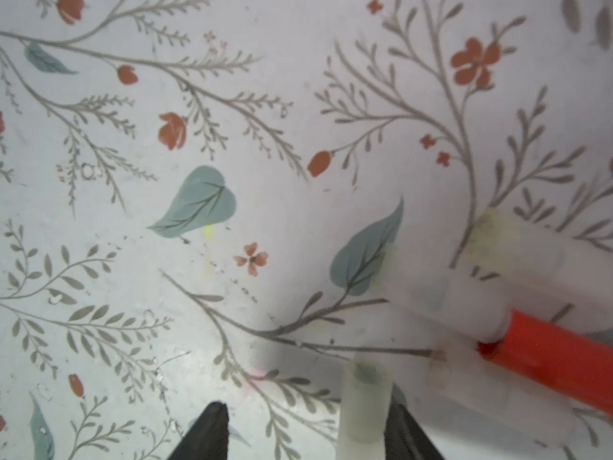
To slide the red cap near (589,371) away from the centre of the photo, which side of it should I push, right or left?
left
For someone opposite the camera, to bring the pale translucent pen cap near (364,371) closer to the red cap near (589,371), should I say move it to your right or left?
left
